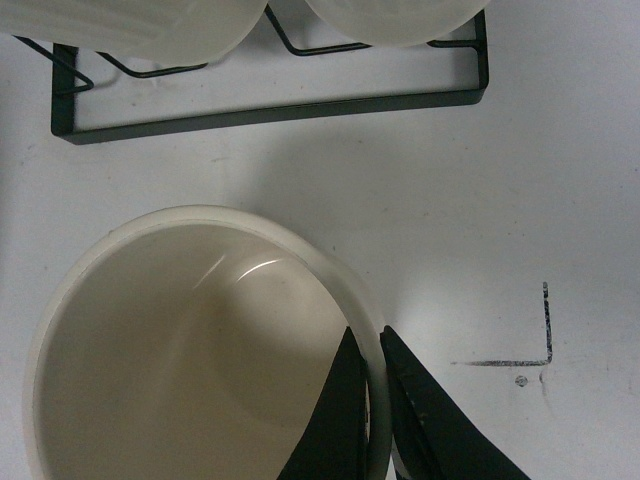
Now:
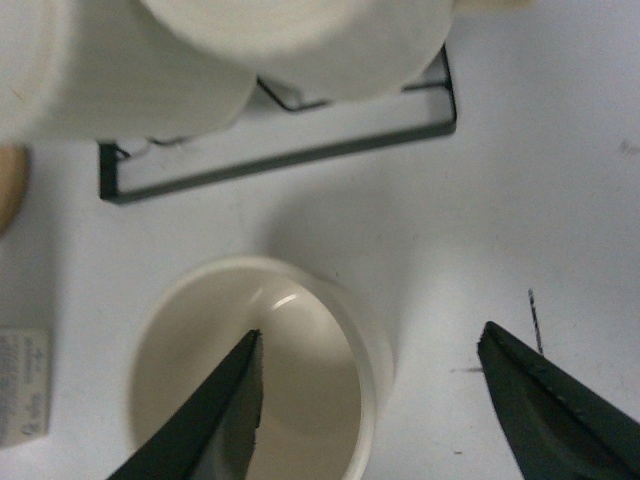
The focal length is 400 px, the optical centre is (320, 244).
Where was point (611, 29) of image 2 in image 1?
out of view
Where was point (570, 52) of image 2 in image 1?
[615, 26]
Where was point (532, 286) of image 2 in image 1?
[547, 279]
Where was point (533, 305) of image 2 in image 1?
[546, 299]
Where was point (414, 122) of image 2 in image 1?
[437, 84]
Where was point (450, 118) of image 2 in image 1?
[477, 84]
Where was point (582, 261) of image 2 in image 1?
[602, 256]
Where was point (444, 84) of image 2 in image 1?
[474, 45]
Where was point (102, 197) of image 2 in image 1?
[55, 132]
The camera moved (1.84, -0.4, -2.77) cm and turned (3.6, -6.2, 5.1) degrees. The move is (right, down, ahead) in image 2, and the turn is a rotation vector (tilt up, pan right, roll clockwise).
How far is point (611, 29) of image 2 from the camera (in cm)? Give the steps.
Same point in image 1: out of view, so can't triangulate
Depth by eye ≈ 19.7 cm
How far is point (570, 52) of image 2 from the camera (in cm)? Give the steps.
Same point in image 1: (615, 26)
Lens distortion: small
Without the rotation = (615, 26) rotated by (-3.6, 6.2, -5.1) degrees = (654, 12)
Shift in x = 654 - 570 = 84 px
Pixels from centre = 654 - 320 = 334 px
Depth = (focal length · move right - pixels from centre · move ahead) / shift = (400 · 1.84 - 334 · (-2.77)) / 84 = (736 - (-925.18)) / 84 = 1661.18 / 84 = 19.8 cm
